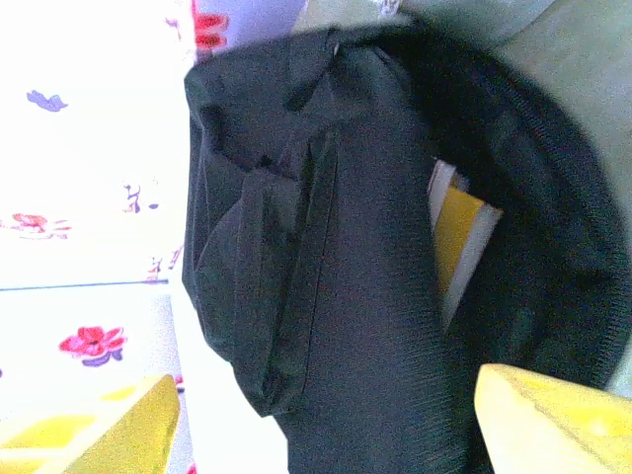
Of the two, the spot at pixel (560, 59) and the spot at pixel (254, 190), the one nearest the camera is the spot at pixel (560, 59).
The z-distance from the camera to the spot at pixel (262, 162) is 30 cm.
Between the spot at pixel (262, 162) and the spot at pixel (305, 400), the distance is 18 cm.
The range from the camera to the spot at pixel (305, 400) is 28 cm.
